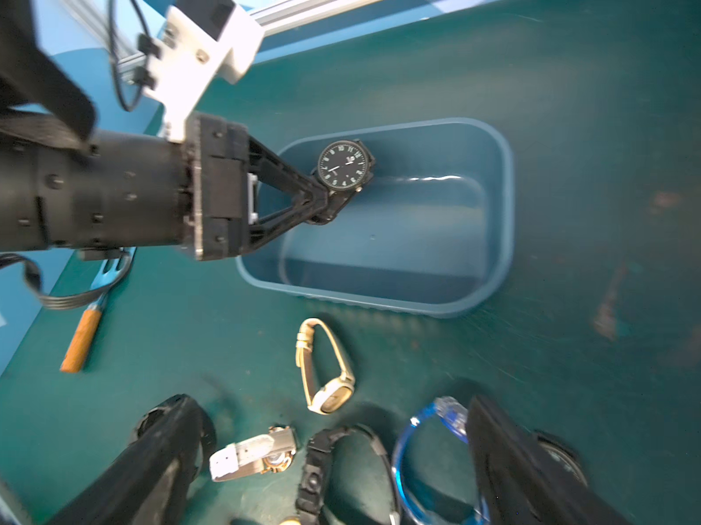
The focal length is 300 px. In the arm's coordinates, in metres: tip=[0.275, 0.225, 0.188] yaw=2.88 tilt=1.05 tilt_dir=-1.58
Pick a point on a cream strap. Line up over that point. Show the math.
Cream strap: at (323, 360)
Going straight down, the gripper lands at: (407, 434)
Offset right in the picture ≈ -0.077 m
Offset up in the picture ≈ 0.059 m
Picture right, in the arm's axes = (cos(yaw), sin(yaw)) = (cos(2.88), sin(2.88)) = (-0.966, 0.259)
Picture up, in the arm's axes = (-sin(yaw), cos(yaw)) = (-0.259, -0.966)
Move = offset right * picture right + offset up * picture up = -0.077 * (-0.966, 0.259) + 0.059 * (-0.259, -0.966) = (0.059, -0.077) m
Target = tip + move = (0.275, 0.225) + (0.059, -0.077) = (0.334, 0.148) m
Length of the move = sqrt(0.059^2 + (-0.077)^2) = 0.097 m
Lined up before moving (within 0.02 m)? 0.097 >= 0.02, so no
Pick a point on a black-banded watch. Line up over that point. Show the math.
Black-banded watch: at (343, 470)
Going straight down, the gripper lands at: (407, 434)
Offset right in the picture ≈ -0.061 m
Offset up in the picture ≈ -0.024 m
Picture right, in the arm's axes = (cos(yaw), sin(yaw)) = (cos(2.88), sin(2.88)) = (-0.966, 0.259)
Picture up, in the arm's axes = (-sin(yaw), cos(yaw)) = (-0.259, -0.966)
Move = offset right * picture right + offset up * picture up = -0.061 * (-0.966, 0.259) + (-0.024) * (-0.259, -0.966) = (0.065, 0.007) m
Target = tip + move = (0.275, 0.225) + (0.065, 0.007) = (0.340, 0.232) m
Length of the move = sqrt(0.065^2 + 0.007^2) = 0.065 m
Lined up before moving (within 0.02 m)? 0.065 >= 0.02, so no
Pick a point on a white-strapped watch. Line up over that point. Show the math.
White-strapped watch: at (251, 457)
Going straight down, the gripper lands at: (407, 434)
Offset right in the picture ≈ -0.115 m
Offset up in the picture ≈ -0.014 m
Picture right, in the arm's axes = (cos(yaw), sin(yaw)) = (cos(2.88), sin(2.88)) = (-0.966, 0.259)
Picture up, in the arm's axes = (-sin(yaw), cos(yaw)) = (-0.259, -0.966)
Move = offset right * picture right + offset up * picture up = -0.115 * (-0.966, 0.259) + (-0.014) * (-0.259, -0.966) = (0.115, -0.016) m
Target = tip + move = (0.275, 0.225) + (0.115, -0.016) = (0.390, 0.209) m
Length of the move = sqrt(0.115^2 + (-0.016)^2) = 0.116 m
Lined up before moving (within 0.02 m)? 0.116 >= 0.02, so no
